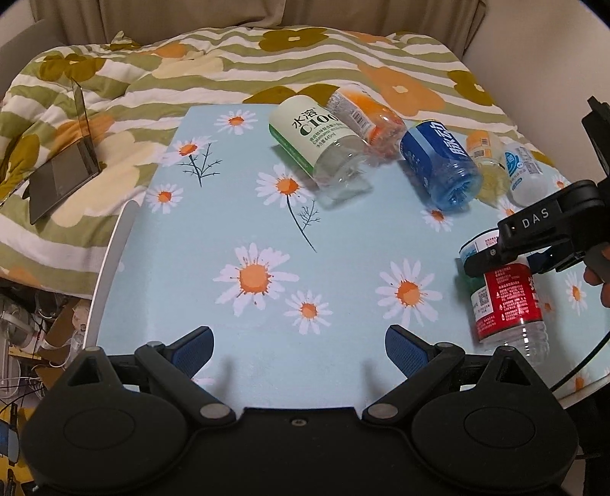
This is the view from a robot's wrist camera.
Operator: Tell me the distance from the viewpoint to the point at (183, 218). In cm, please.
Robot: 24.9 centimetres
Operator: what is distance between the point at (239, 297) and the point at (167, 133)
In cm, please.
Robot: 54.6 centimetres
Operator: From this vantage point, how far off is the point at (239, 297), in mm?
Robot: 220 millimetres
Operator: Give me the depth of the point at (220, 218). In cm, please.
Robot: 25.1 centimetres
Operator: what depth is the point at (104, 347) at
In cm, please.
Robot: 17.0 centimetres
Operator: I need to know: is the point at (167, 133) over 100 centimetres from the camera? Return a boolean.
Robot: false
